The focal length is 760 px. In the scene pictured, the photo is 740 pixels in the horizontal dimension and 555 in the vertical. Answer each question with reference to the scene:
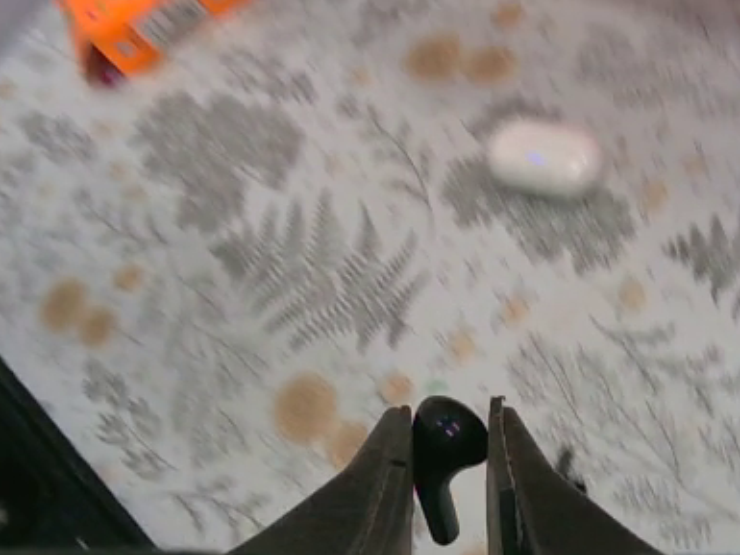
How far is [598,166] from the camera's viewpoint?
1.302 ft

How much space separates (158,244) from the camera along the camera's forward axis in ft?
1.747

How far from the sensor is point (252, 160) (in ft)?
1.729

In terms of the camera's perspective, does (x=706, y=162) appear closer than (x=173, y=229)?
Yes

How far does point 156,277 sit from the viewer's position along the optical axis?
52.0 cm

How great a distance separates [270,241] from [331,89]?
0.114m

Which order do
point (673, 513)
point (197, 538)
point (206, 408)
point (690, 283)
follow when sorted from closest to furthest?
point (673, 513), point (690, 283), point (197, 538), point (206, 408)

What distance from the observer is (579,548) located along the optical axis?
7.6 centimetres

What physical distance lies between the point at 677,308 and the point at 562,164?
0.320 ft

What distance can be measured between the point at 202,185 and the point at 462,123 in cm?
18.7

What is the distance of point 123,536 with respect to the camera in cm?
45.3

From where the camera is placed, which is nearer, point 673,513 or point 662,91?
point 673,513

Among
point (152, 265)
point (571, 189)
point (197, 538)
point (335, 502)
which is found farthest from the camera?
point (152, 265)

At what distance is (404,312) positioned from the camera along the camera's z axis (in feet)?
1.405

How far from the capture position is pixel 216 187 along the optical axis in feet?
1.742

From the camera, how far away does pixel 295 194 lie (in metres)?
0.498

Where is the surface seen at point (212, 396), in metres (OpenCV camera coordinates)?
(-0.093, 0.072, 0.462)

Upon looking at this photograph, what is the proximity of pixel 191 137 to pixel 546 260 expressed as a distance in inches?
11.25

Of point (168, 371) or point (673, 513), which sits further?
point (168, 371)

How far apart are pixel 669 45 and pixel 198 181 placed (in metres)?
0.317

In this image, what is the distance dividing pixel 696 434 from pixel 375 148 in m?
0.262

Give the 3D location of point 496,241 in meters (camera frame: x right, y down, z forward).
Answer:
(0.072, -0.020, 0.422)

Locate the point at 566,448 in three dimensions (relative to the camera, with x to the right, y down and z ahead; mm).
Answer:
(96, 84, 358)
